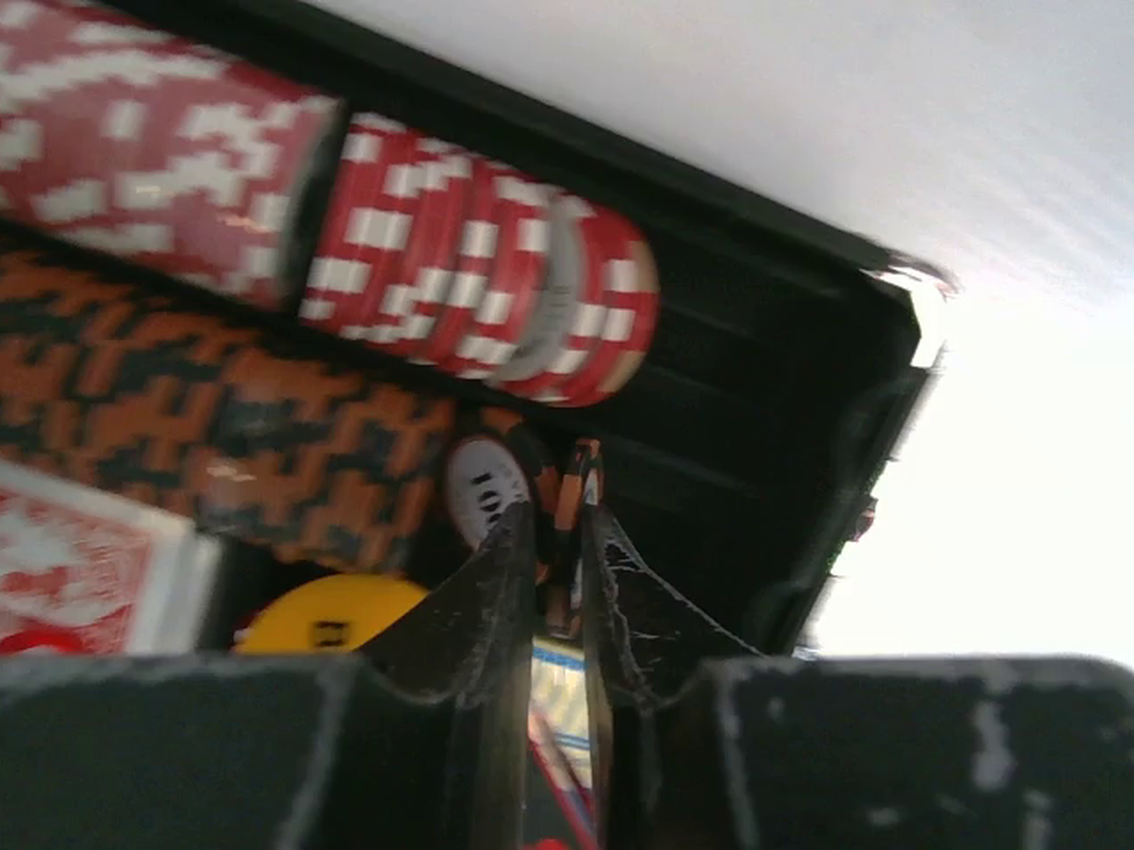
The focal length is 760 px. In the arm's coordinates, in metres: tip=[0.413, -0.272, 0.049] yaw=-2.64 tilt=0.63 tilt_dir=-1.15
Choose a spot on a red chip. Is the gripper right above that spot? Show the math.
Red chip: pixel (507, 305)
Spot straight below the gripper: (550, 463)
Offset right in the image ≈ -0.009 m
Offset up in the image ≈ 0.042 m
Image right, in the arm's axes = (cos(yaw), sin(yaw)) = (cos(-2.64), sin(-2.64)) = (-0.877, -0.481)
Image up, in the arm's axes = (-sin(yaw), cos(yaw)) = (0.481, -0.877)
Move = offset right * image right + offset up * image up = -0.009 * (-0.877, -0.481) + 0.042 * (0.481, -0.877) = (0.028, -0.033) m
Target = tip + move = (0.413, -0.272) + (0.028, -0.033) = (0.441, -0.305) m
Length of the move = sqrt(0.028^2 + (-0.033)^2) = 0.043 m
Lined up (within 0.02 m)? 0.043 >= 0.02, so no
